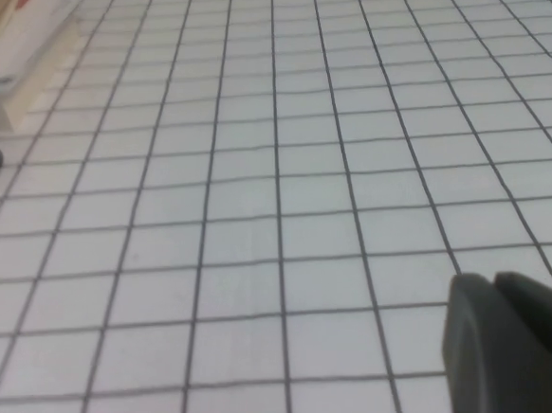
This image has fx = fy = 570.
The distance from the camera to point column 152, row 34 is 58 cm.
Of point column 44, row 404 and point column 187, row 33, the camera is farther from point column 187, row 33.
The distance from point column 338, row 239 to point column 187, row 33 is 33 cm.
Comparing point column 190, row 23 with point column 338, row 239, the object at greater depth is point column 190, row 23.
